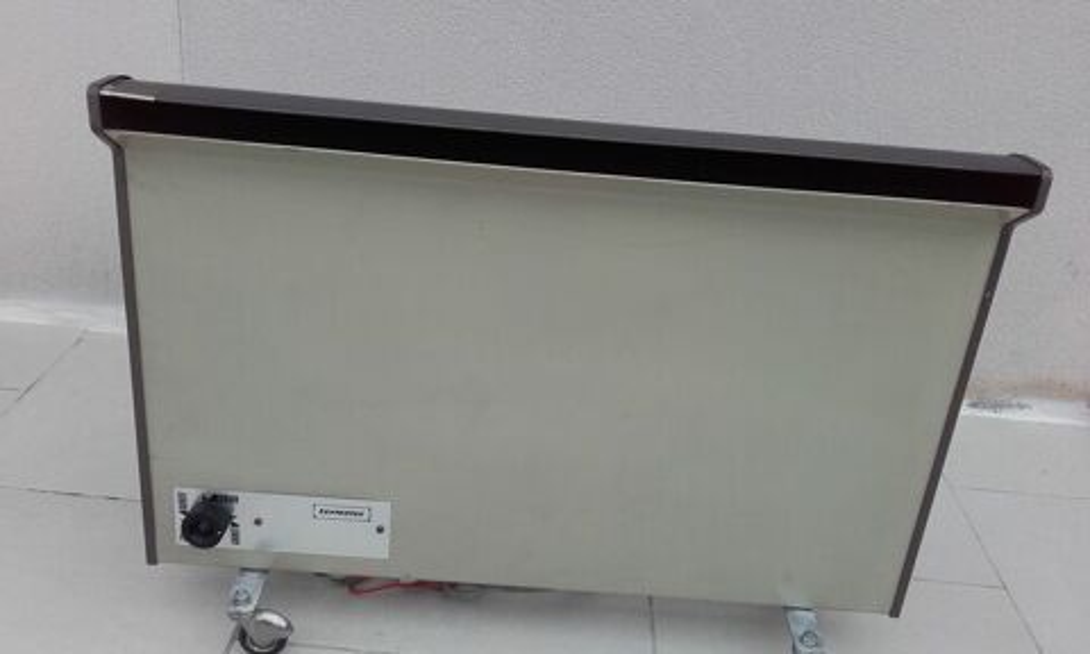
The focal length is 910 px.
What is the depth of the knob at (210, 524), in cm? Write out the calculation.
Endpoints: (207, 493), (207, 549)
Actual size ≈ 5.4 cm
Size in pixels = 549 - 493 = 56 px
Distance from the camera = focal length · actual size / size in pixels = 910 · 5.4 / 56 = 87.8 cm
